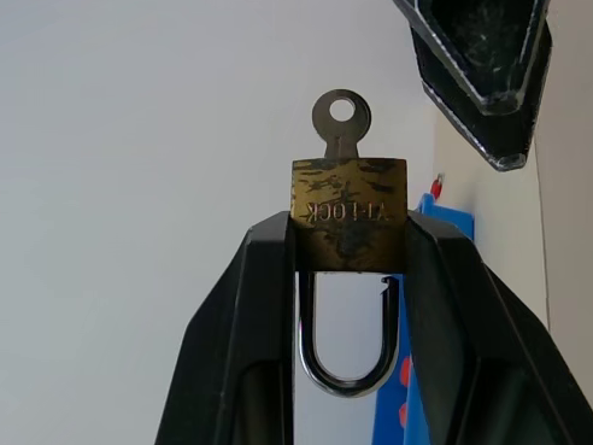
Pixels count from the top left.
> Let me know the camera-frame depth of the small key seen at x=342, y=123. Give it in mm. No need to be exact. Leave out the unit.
108
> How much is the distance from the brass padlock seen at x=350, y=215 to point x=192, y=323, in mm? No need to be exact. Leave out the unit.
39
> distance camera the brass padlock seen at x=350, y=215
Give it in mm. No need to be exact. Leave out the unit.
94
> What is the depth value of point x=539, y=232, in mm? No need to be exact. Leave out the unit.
376
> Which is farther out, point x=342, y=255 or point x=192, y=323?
point x=342, y=255
